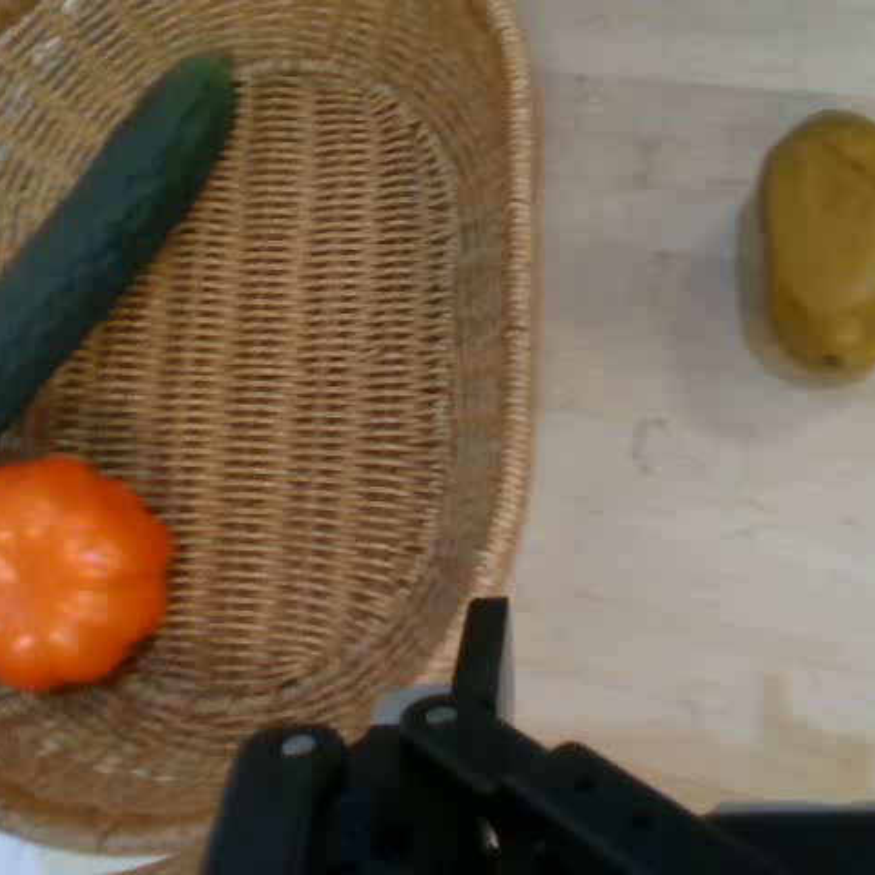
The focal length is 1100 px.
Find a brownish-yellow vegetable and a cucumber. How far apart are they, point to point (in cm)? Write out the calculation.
Brownish-yellow vegetable: pixel (835, 239), depth ≈ 36.5 cm
Cucumber: pixel (88, 247), depth ≈ 41.3 cm
Gap across the image ≈ 26.5 cm
Depth gap = 41.3 - 36.5 = 4.8 cm
Distance = √(gap across the image² + depth gap²) = √(26.5² + 4.8²) = 26.9 cm
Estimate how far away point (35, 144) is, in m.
0.461
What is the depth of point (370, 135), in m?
0.459
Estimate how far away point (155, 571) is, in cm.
39.8
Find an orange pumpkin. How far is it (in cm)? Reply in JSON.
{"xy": [59, 569], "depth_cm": 37.6}
